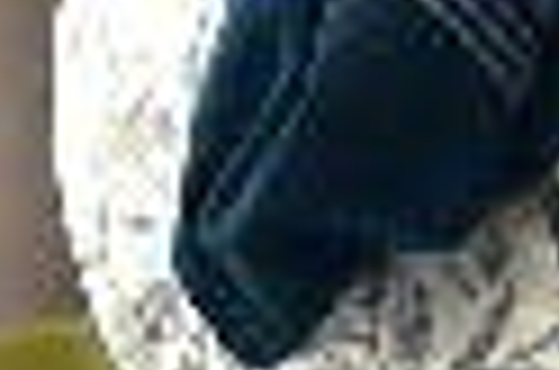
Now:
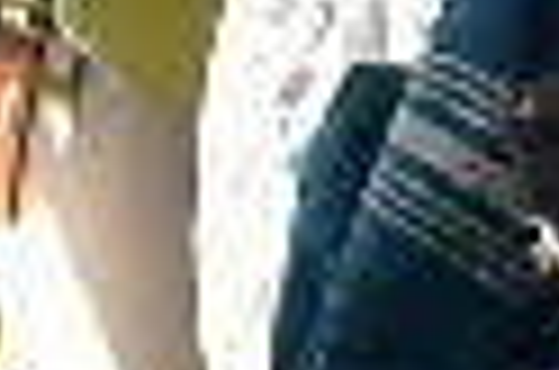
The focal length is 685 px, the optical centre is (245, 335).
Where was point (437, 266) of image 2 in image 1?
[439, 35]
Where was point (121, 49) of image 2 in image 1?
out of view
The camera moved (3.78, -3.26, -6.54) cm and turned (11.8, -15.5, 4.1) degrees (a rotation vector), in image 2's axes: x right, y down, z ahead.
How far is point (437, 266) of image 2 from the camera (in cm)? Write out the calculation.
Match in image 1: (439, 35)
Lens distortion: too large to triangulate
Depth ~ 26.6 cm
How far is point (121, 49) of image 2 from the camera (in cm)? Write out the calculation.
Match in image 1: out of view, so can't triangulate
Depth ~ 136.2 cm
